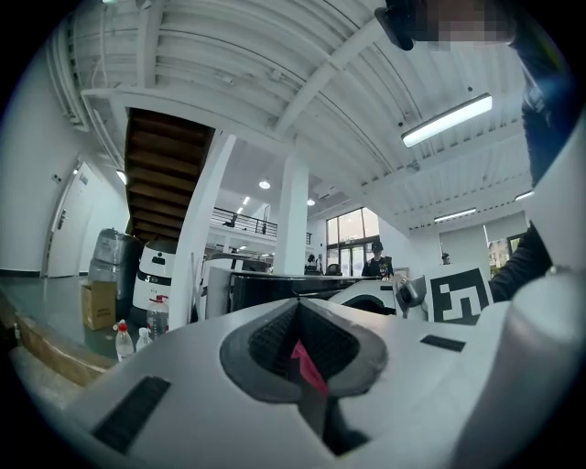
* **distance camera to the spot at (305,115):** 139 centimeters
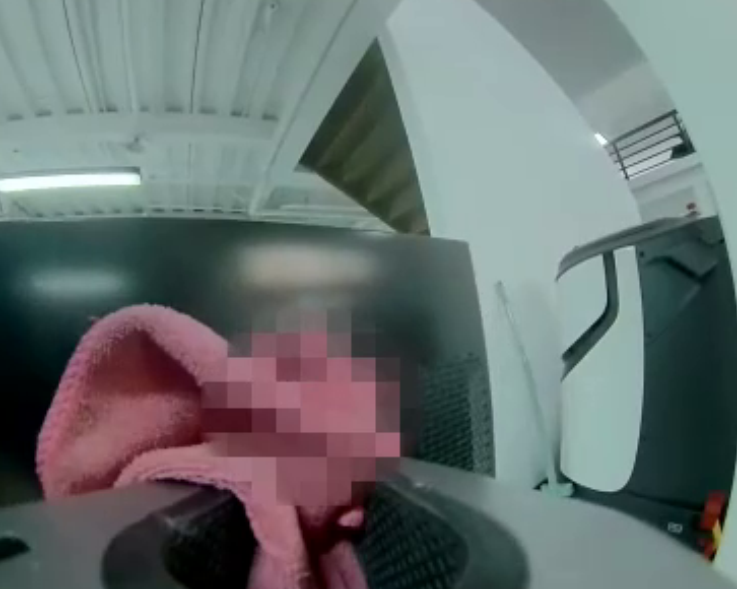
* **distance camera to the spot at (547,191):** 171 centimeters
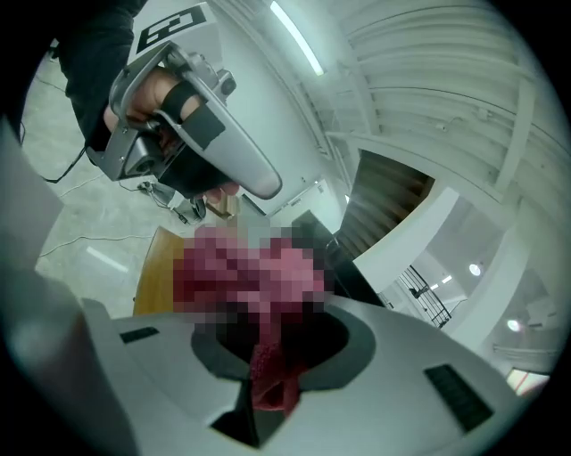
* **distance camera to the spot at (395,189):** 170 centimeters
